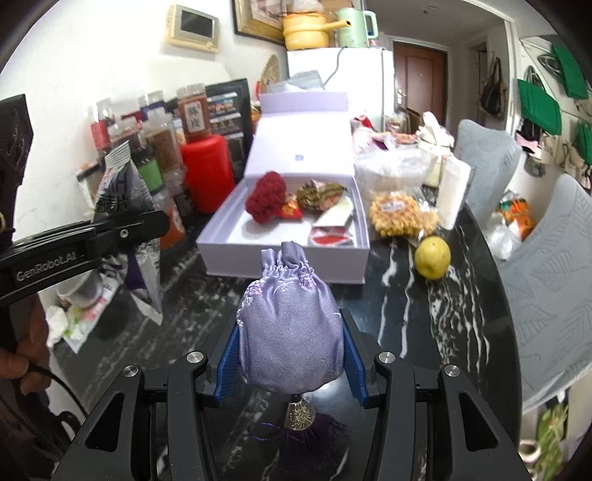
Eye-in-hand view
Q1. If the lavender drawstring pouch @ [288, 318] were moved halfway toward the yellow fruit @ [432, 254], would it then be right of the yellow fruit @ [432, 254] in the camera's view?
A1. No.

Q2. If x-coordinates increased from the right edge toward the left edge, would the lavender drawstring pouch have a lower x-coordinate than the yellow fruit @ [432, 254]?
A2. No.

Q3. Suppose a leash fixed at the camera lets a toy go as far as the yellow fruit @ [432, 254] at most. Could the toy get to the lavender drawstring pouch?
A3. Yes.

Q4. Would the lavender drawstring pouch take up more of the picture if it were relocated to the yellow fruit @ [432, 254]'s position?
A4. No.

